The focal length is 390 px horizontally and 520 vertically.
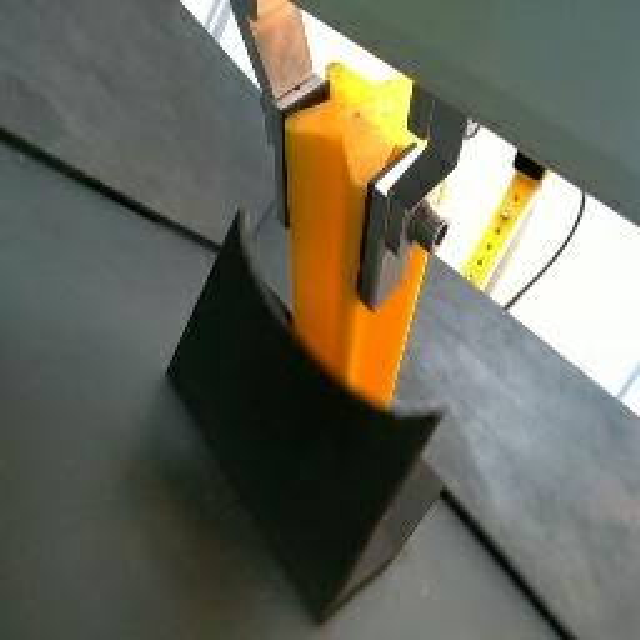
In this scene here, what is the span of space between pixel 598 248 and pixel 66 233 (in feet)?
1.921

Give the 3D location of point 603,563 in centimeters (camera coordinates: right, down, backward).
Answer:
(23.0, 14.3, -30.6)

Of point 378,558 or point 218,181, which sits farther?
point 218,181

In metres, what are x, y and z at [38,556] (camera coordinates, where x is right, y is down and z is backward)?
(-0.071, 0.045, -0.100)

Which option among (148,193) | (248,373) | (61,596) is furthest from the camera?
(148,193)

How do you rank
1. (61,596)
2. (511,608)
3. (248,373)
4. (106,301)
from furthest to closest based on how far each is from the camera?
(511,608)
(106,301)
(248,373)
(61,596)

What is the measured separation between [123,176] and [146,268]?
114 mm

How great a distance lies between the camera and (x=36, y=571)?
9.7cm

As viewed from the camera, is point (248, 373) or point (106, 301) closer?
point (248, 373)

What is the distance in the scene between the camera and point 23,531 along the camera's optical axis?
0.336ft

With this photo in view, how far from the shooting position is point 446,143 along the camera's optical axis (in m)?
0.106

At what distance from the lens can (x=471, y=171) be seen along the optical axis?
59.0cm

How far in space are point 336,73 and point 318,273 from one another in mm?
53

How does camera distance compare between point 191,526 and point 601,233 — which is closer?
point 191,526

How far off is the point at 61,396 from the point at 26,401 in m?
0.013

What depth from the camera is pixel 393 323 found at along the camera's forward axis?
0.158 meters

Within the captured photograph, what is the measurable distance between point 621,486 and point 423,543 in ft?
0.711

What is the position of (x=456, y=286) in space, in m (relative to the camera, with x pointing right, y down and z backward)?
(0.175, -0.033, -0.475)

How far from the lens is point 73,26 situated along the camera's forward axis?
1.103 feet

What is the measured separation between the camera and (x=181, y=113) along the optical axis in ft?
1.409

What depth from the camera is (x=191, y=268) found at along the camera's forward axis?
0.363 metres

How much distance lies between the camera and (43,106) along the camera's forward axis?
12.17 inches

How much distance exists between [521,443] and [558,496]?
43mm
